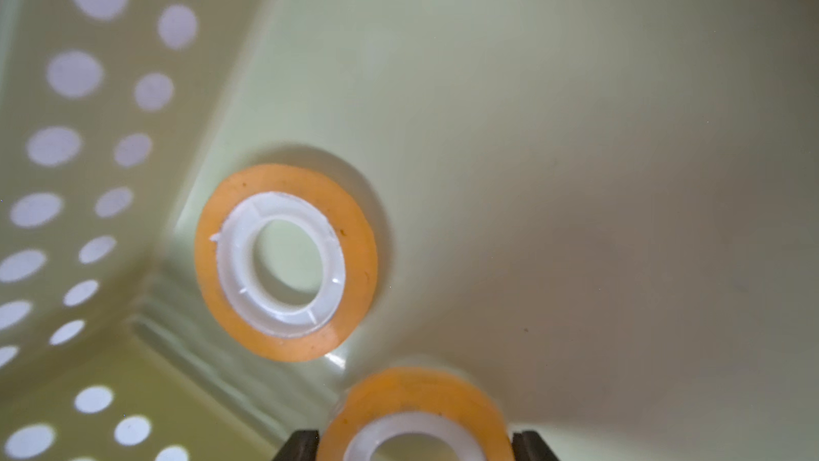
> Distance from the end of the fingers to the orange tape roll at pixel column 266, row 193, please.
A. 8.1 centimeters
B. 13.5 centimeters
A
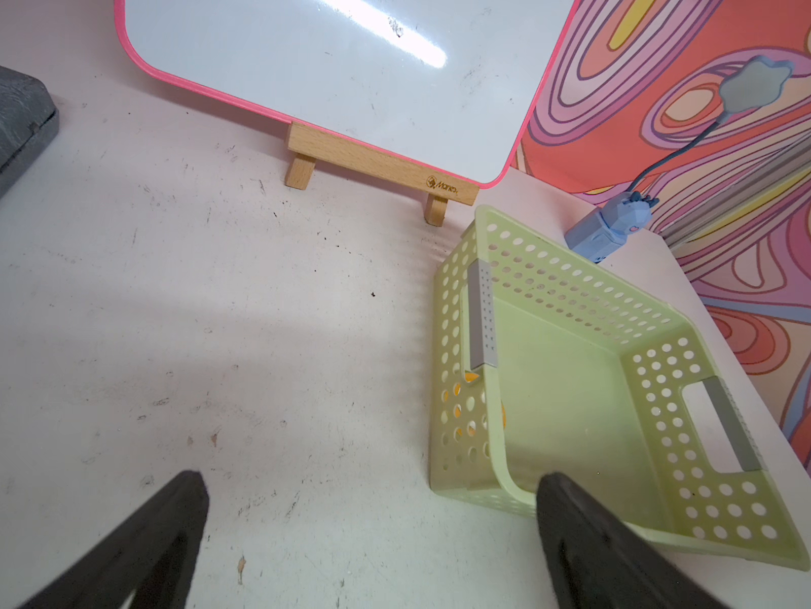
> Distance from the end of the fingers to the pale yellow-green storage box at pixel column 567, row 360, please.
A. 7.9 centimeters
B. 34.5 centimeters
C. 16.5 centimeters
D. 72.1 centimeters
B
